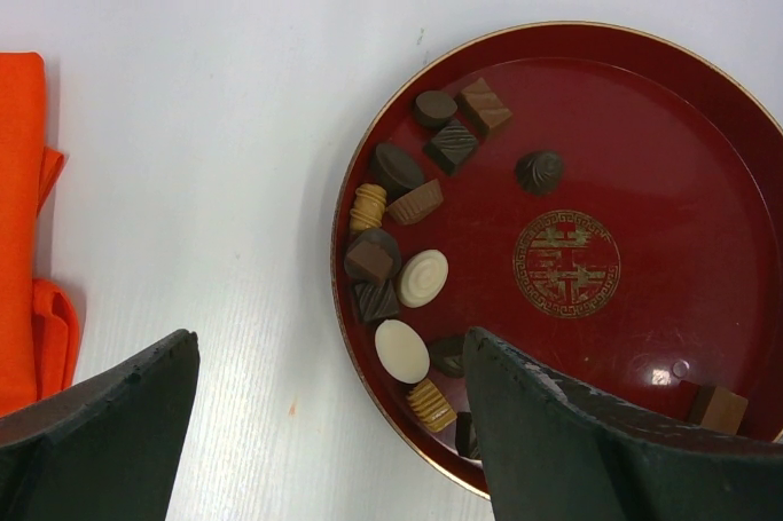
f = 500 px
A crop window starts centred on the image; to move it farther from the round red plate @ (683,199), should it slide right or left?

Left

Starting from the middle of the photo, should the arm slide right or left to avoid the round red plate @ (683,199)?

Left

